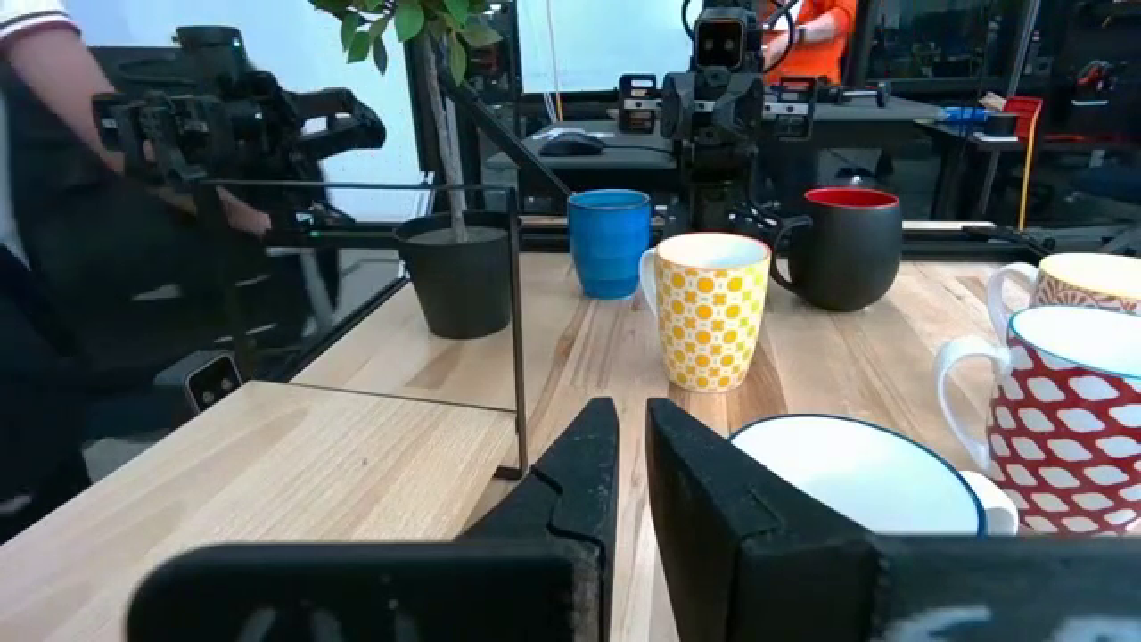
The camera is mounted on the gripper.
(1) If a crop box centered on the handle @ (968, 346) were slid until it was centered on the yellow-dotted mug @ (703, 270), would it slide right or left?
Solution: left
(2) Suppose the red-and-white patterned mug @ (1059, 452) gets flicked horizontally so it crosses the whole picture before leaving. Does it go right or left?
Solution: left
(3) Sharing only one half of the picture, left or right, which half would mostly show the handle?
Solution: right
(4) Sweeping across the picture rightward, which of the yellow-dotted mug @ (703, 270) or the red-and-white patterned mug @ (1059, 452) gets touched last?
Solution: the red-and-white patterned mug
